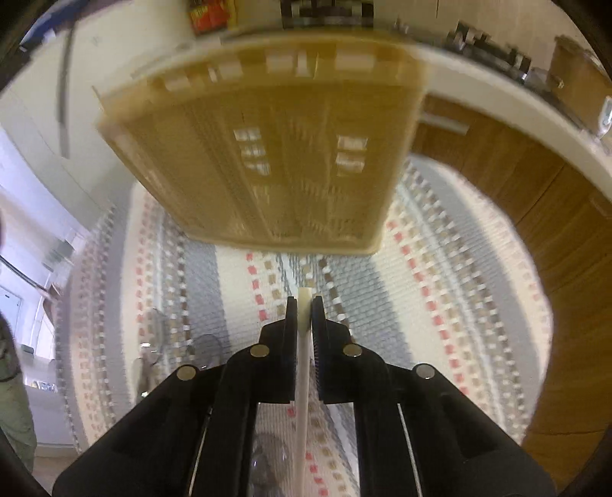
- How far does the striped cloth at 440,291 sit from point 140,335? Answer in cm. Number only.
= 26.7
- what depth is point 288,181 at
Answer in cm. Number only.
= 10.6
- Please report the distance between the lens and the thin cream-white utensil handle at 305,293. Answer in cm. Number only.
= 14.5
